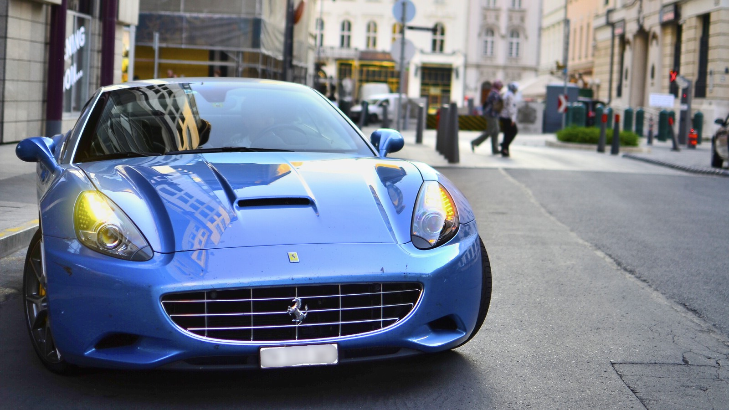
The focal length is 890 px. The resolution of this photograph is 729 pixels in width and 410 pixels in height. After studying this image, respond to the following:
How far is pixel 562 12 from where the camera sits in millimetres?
66188

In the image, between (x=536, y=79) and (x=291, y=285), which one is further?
(x=536, y=79)

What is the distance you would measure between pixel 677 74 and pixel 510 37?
44238 mm

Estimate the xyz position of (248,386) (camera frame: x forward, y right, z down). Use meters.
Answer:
(3.48, -0.45, 0.71)

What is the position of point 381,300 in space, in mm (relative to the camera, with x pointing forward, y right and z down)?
(3318, 64, 358)

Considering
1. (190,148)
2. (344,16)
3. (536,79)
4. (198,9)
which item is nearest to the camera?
(190,148)

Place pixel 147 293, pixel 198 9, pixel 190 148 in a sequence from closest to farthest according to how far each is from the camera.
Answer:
pixel 147 293 < pixel 190 148 < pixel 198 9

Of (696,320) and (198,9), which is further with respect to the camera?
(198,9)

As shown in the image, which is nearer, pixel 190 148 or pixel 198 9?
pixel 190 148

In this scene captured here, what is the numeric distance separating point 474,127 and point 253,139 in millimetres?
31626

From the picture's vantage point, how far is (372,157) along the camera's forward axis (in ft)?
14.6

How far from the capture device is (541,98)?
156 ft

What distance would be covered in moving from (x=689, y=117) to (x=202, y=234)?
2629cm

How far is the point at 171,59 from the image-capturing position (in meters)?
26.7

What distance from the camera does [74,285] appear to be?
10.6 feet

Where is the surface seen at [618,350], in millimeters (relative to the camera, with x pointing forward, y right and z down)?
(4199, 1203, 688)

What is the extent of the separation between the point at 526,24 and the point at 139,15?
55501 millimetres

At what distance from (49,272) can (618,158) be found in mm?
17650

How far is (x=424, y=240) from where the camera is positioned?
3.53m

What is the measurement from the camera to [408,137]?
87.8 ft

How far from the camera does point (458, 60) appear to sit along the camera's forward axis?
74625 millimetres

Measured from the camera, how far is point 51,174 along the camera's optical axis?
434 centimetres

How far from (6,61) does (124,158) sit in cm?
1101
